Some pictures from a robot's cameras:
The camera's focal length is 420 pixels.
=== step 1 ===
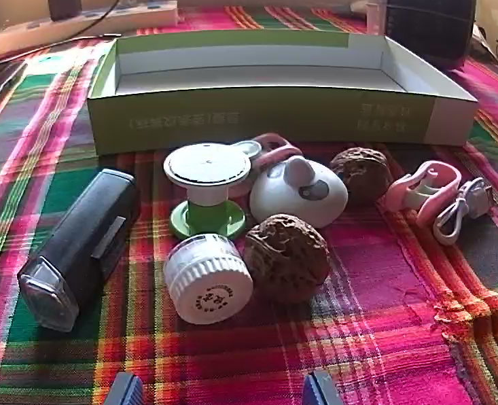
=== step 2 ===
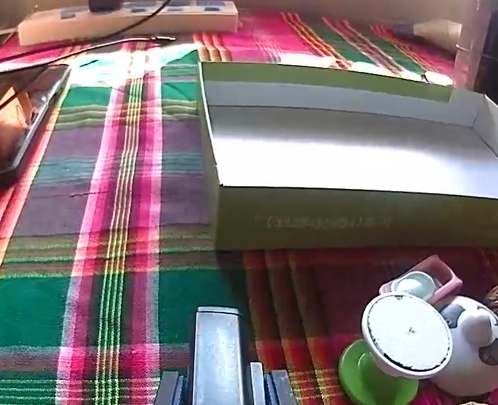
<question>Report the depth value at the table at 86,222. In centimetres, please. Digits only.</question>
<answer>19.5</answer>
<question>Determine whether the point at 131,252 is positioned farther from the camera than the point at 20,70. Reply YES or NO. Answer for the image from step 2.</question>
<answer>NO</answer>
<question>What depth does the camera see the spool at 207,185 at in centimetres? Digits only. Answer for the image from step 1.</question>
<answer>15.2</answer>
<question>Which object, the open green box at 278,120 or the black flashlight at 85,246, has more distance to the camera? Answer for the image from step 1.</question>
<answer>open green box</answer>
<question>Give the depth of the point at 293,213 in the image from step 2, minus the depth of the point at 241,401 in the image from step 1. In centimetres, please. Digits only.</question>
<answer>5.7</answer>
